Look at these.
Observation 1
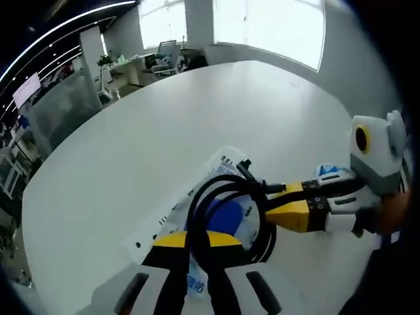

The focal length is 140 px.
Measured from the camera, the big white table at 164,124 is 37.1 cm away.
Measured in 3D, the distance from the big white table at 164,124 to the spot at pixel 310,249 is 45.6 cm.
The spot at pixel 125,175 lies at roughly 28.1 cm from the camera.
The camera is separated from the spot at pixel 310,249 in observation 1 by 16.4 cm.
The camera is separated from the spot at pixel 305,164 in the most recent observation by 26.5 cm.
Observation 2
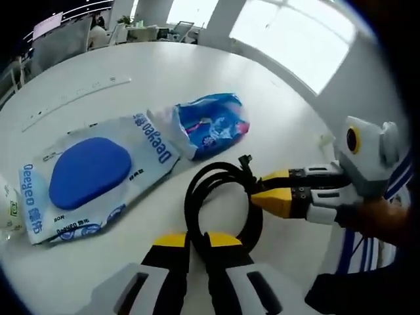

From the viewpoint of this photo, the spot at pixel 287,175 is 15.4 cm away.
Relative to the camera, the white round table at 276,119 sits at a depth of 31.7 cm.
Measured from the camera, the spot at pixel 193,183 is 15.0 cm away.
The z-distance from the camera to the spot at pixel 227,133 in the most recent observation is 20.2 cm.
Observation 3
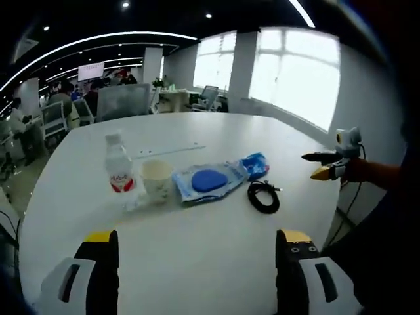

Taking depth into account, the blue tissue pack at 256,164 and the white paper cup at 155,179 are 33.1 cm apart.
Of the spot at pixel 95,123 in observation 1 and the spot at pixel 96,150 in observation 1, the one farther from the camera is the spot at pixel 95,123 in observation 1.
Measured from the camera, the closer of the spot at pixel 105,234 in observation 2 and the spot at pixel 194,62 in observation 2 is the spot at pixel 105,234 in observation 2.
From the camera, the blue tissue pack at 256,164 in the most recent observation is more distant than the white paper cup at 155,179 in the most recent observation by 18.4 cm.
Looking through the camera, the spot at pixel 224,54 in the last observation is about 258.5 cm away.
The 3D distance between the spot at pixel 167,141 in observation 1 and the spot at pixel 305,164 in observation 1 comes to 34.0 cm.
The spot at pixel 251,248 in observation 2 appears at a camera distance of 13.7 cm.
